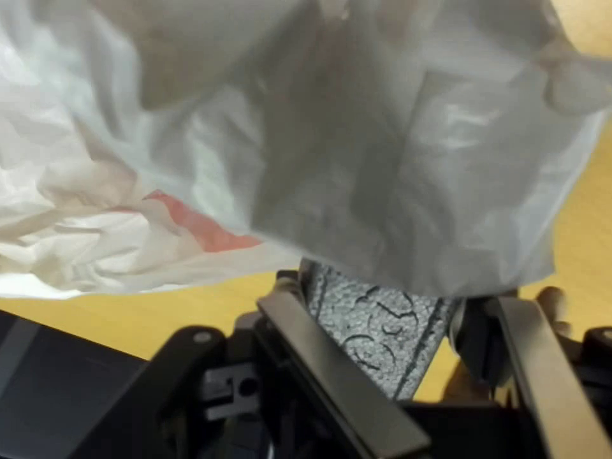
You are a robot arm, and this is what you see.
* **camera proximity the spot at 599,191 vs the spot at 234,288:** the spot at 599,191
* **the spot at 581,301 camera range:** 47.3 centimeters
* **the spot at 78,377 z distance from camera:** 75.0 centimeters
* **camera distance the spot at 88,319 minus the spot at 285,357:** 53.4 centimeters
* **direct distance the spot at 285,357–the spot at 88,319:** 61.9 centimeters
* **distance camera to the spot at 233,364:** 11.2 centimeters
